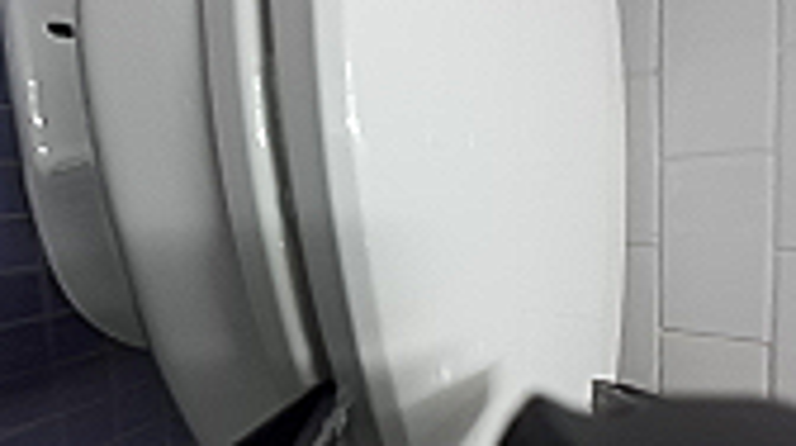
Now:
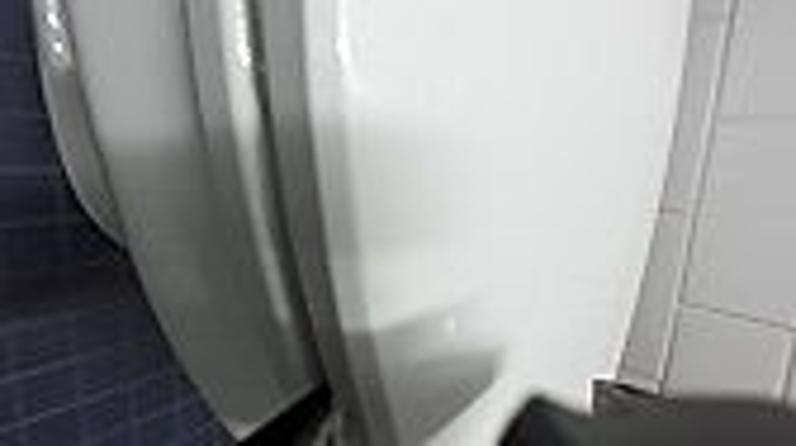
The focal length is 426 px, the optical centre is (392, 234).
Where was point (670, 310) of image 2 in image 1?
[654, 336]
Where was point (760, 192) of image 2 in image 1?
[713, 220]
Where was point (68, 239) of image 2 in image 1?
[56, 335]
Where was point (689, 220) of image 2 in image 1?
[655, 252]
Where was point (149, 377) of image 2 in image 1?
out of view
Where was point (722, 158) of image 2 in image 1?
[675, 193]
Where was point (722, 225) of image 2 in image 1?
[686, 253]
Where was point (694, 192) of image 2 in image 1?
[655, 225]
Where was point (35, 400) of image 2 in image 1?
out of view
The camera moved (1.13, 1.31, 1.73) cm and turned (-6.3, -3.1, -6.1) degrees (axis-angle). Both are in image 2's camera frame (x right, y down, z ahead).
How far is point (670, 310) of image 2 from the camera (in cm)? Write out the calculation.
Same point in image 1: (654, 336)
Lens distortion: small
With the camera's turn undone = (654, 336) rotated by (6.3, 3.1, 6.1) degrees = (670, 319)
Disparity in y = 319 - 310 = 9 px, too small to triangulate
Depth ~ 39.8 cm
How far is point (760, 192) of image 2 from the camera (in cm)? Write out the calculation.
Same point in image 1: (713, 220)
Lens distortion: small
With the camera's turn undone = (713, 220) rotated by (6.3, 3.1, 6.1) degrees = (755, 209)
Disparity in y = 209 - 192 = 17 px
Pixels from centre = 209 - 234 = -25 px
Depth = (focal length * move down - pixels from centre * move ahead) / disparity = (426 * 1.31 - (-25) * 1.73) / 17 = (558.06 - (-43.25)) / 17 = 601.31 / 17 = 35.4 cm
